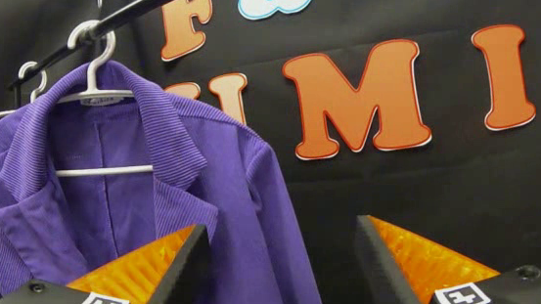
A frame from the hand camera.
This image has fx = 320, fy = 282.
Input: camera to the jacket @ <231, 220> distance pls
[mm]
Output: 357
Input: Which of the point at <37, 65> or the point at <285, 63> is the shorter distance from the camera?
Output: point at <37, 65>
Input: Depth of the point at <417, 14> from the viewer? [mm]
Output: 718
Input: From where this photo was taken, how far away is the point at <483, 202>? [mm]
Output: 725
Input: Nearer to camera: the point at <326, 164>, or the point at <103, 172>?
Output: point at <103, 172>
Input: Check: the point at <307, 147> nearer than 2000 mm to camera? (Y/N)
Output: Y.
